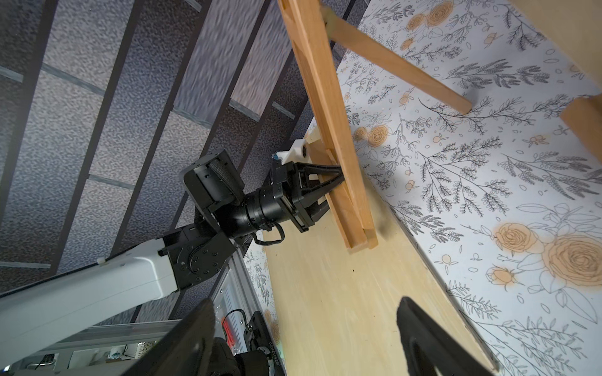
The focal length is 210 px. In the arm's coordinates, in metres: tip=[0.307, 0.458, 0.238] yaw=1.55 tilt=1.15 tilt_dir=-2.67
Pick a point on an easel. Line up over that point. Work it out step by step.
Easel: pixel (312, 22)
Spot straight below the gripper: (451, 308)
Gap right in the picture: about 0.027 m (measured parallel to the ground, though from here the point appears left of the landing spot)
Gap up in the picture: about 0.150 m
Picture right, in the arm's axes = (cos(yaw), sin(yaw)) = (cos(1.55), sin(1.55)) = (0.021, 1.000)
Picture up, in the arm's axes = (-sin(yaw), cos(yaw)) = (-1.000, 0.021)
Move = gap right * picture right + gap up * picture up = 0.027 * (0.021, 1.000) + 0.150 * (-1.000, 0.021) = (-0.149, 0.030) m
Goal = tip + move = (0.307, 0.458) + (-0.149, 0.030) = (0.158, 0.488) m
Distance to move = sqrt((-0.149)^2 + 0.030^2) = 0.152 m
Lined up to begin with (within 0.02 m)? 0.152 >= 0.02, so no
